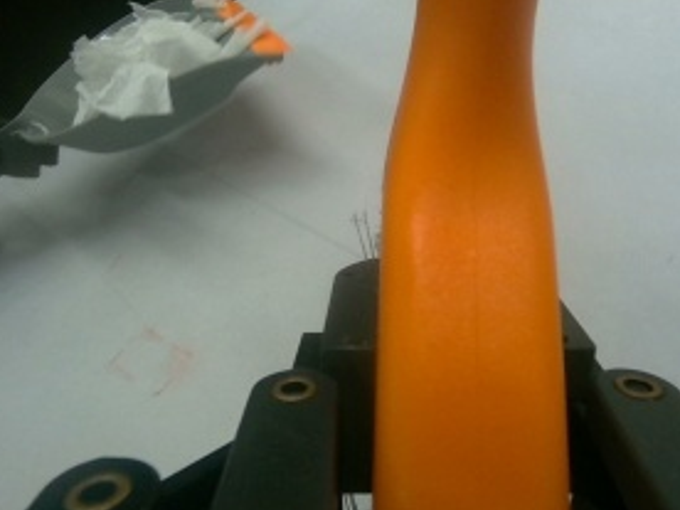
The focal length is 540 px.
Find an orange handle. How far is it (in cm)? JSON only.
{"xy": [471, 449], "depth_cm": 6.6}
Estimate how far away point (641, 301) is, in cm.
19.7
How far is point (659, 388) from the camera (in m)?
0.073
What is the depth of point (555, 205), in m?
0.241
